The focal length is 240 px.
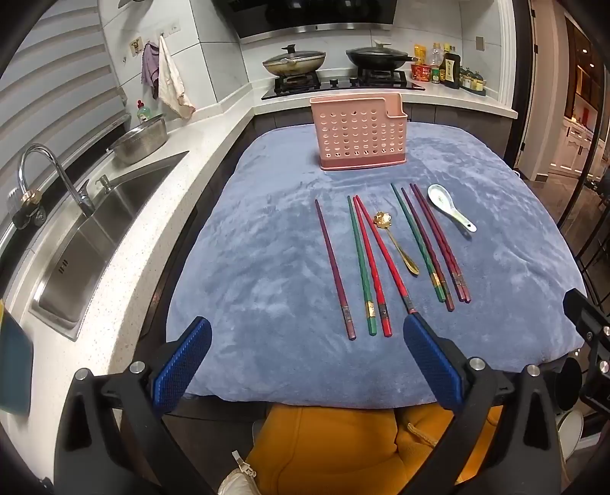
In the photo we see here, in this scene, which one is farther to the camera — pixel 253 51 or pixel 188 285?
pixel 253 51

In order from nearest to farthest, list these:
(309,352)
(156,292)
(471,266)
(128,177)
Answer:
(309,352) → (471,266) → (156,292) → (128,177)

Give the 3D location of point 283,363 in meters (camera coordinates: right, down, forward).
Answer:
(-0.023, 0.125, 0.230)

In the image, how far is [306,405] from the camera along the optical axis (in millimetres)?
212

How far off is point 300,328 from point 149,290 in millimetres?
239

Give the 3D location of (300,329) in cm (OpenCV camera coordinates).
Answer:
(-0.5, 9.4, 25.4)

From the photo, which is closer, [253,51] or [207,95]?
[207,95]

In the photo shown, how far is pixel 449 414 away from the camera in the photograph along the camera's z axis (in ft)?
0.54

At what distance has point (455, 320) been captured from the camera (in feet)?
0.73

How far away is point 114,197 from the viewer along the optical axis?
1.970ft

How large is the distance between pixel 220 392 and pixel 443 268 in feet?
1.05

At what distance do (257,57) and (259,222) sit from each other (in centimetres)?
134.4

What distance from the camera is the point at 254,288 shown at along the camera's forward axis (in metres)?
0.30

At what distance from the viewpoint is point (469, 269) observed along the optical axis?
0.26 metres

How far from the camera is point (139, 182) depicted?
0.61m

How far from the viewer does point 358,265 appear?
0.980 ft

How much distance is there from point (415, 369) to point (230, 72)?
1.35 m
